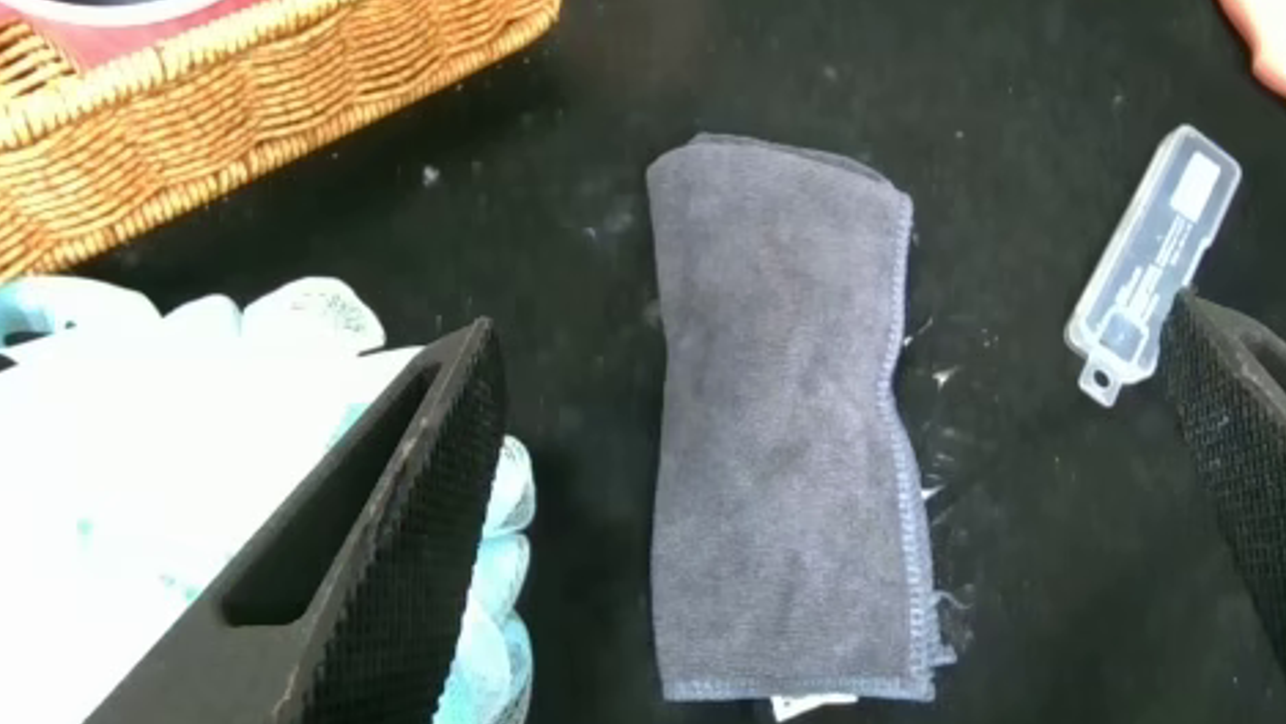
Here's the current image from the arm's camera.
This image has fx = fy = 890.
How long does the grey towel measure from end to end?
Answer: close to 17.2 cm
Give your best guess for how wide the grey towel is.
Answer: Looks like 7.7 cm.
